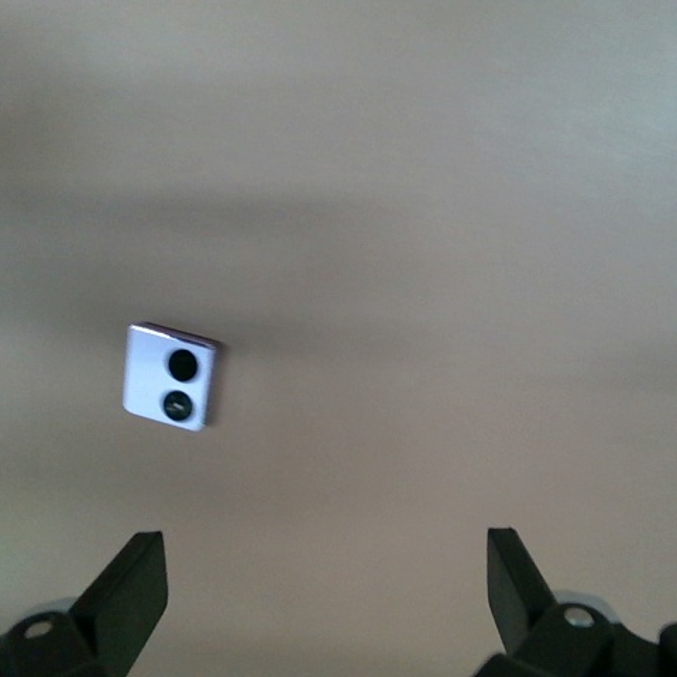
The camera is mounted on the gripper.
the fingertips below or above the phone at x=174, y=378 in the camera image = below
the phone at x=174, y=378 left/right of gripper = left
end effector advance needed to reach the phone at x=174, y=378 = 31 centimeters
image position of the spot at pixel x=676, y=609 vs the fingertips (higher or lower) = lower
